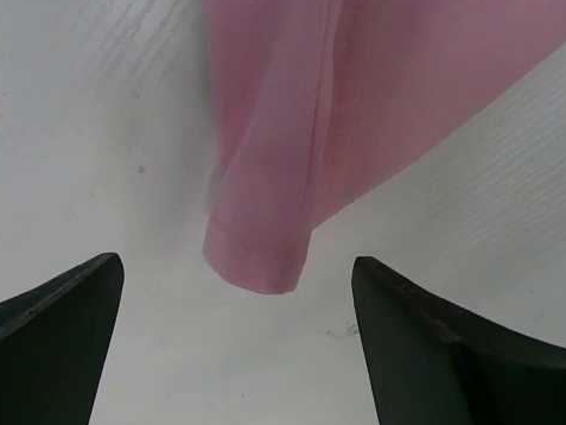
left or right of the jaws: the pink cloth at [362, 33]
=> right
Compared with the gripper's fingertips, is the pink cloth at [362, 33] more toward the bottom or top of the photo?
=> top
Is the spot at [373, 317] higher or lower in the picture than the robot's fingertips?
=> lower
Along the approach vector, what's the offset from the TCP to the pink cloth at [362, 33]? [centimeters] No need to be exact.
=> 5 centimeters
